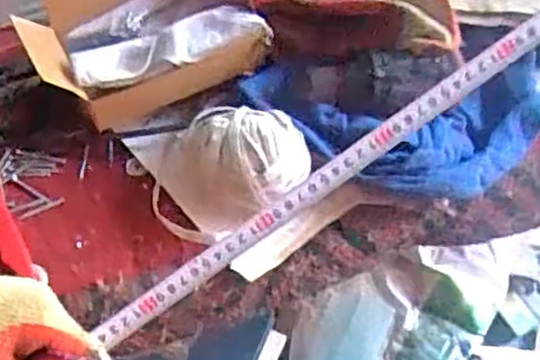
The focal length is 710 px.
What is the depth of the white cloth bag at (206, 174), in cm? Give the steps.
Edges: (157, 191), (290, 119)
True size ≈ 13.9 cm
Size in the image = √((290 - 157)² + (191 - 119)²) = 151 px
Depth = focal length · true size / size in the image = 710 · 13.9 / 151 = 65.4 cm
